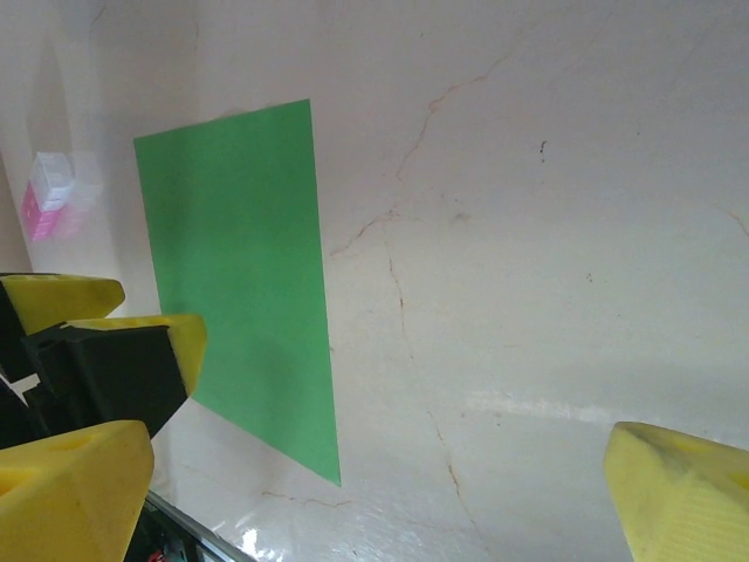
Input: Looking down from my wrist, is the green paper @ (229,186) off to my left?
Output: Yes
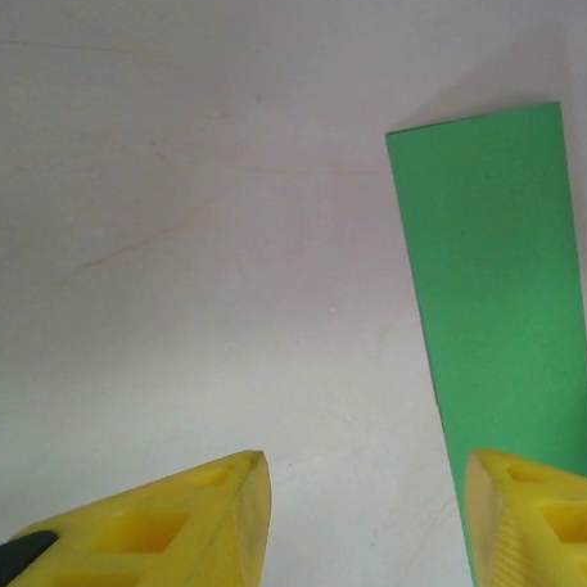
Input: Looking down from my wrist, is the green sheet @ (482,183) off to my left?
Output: No
